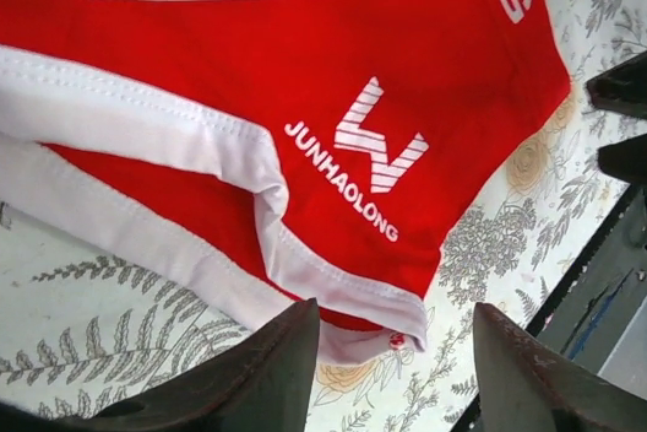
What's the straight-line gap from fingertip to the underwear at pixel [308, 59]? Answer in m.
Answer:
0.088
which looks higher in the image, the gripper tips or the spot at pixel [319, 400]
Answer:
the gripper tips
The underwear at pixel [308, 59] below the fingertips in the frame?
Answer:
no
